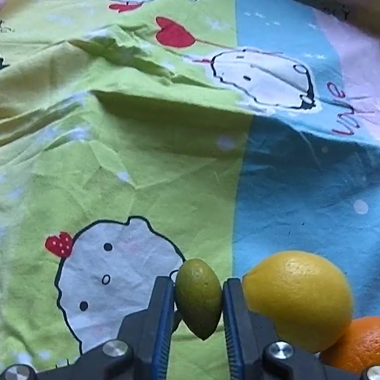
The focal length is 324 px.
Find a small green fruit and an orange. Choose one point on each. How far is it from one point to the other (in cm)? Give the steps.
Small green fruit: at (197, 305), depth ≈ 11.0 cm
Orange: at (376, 349), depth ≈ 12.5 cm
Offset in the image plane ≈ 8.9 cm
Depth offset = 12.5 − 11.0 = 1.5 cm
Straight-line distance = √(offset in the image plane² + depth offset²) = √(8.9² + 1.5²) = 9.0 cm
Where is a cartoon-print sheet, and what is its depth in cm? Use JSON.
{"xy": [41, 178], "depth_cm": 14.7}
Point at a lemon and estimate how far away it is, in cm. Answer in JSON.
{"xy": [298, 299], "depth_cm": 12.9}
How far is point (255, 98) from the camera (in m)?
0.224
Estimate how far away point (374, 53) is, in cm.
36.3
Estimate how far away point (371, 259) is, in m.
0.197
